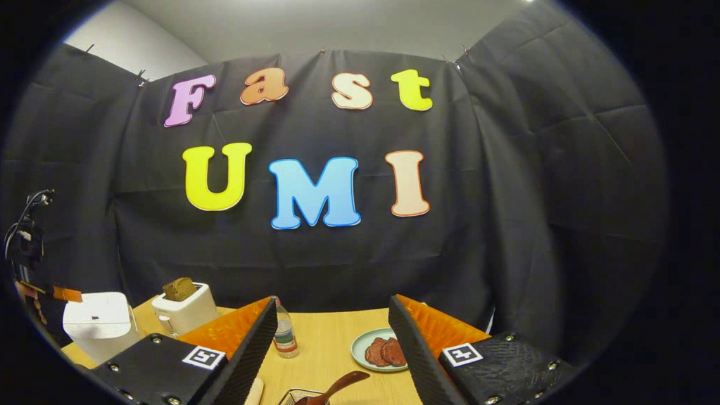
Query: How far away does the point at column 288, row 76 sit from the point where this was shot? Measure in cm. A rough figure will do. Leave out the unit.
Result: 88
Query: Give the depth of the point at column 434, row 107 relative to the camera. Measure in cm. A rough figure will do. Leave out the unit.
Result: 93
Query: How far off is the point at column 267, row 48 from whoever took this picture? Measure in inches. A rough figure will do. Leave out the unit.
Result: 63
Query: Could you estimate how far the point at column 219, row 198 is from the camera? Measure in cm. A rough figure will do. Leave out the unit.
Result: 80
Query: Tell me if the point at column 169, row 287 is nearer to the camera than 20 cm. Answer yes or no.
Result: no
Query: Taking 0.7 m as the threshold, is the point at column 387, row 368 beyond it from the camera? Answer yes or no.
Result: no
